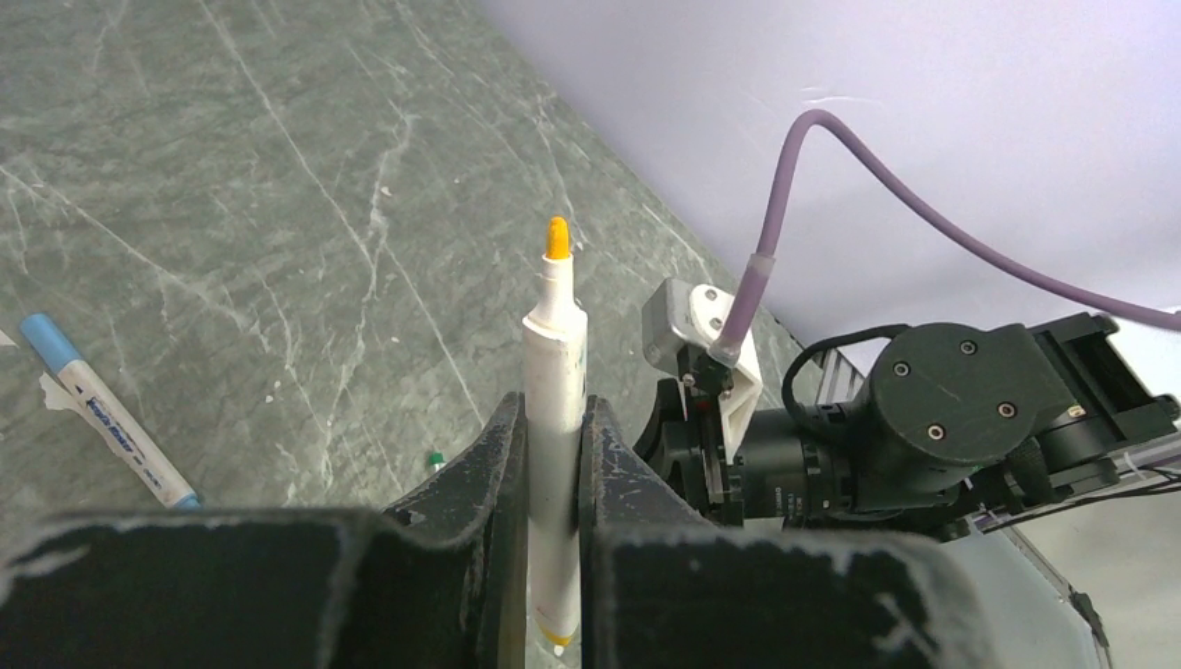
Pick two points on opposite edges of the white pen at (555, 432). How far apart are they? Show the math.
True size ≈ 1.0 cm
Opposite edges: (528, 432), (580, 432)
Size in pixels = 580 - 528 = 52 px
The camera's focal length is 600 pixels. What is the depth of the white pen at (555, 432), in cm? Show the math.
Depth = focal length * true size / size in pixels = 600 * 1.0 / 52 = 11.5 cm
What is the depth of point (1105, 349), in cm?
28.7
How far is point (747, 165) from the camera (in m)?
0.741
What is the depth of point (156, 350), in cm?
32.1
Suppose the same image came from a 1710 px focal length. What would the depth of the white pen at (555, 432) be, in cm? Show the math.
Depth = focal length * true size / size in pixels = 1710 * 1.0 / 52 = 32.9 cm
